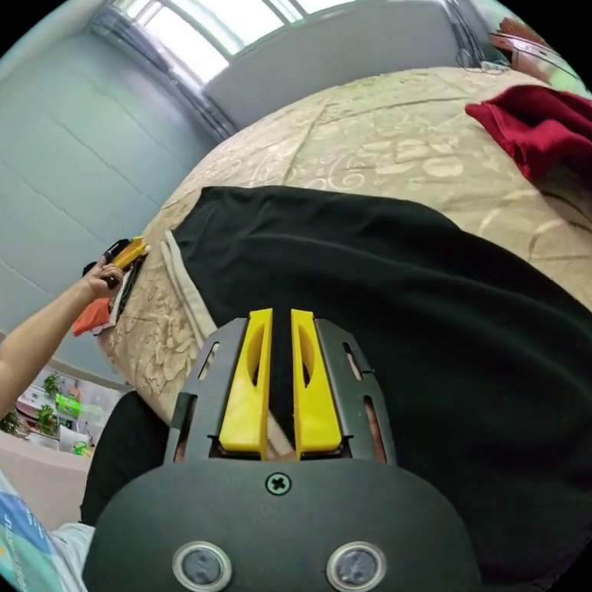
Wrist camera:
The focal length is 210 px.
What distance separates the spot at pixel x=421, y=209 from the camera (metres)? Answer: Roughly 0.277 m from the viewpoint.
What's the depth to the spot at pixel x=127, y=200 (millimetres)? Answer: It's about 1905 mm away.
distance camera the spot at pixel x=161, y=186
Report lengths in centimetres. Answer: The depth is 219.7 cm.
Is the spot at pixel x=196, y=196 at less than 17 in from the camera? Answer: nope
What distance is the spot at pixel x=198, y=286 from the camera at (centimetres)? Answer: Maybe 48.4 cm.
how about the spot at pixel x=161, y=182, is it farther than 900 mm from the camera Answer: yep
